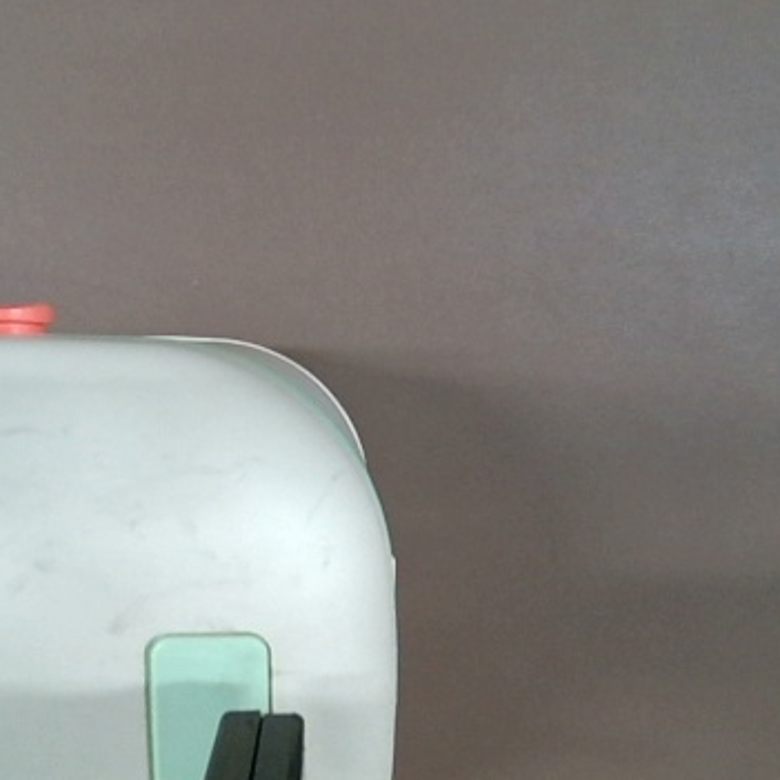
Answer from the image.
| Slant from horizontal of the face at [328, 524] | 32° |
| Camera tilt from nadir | 5° |
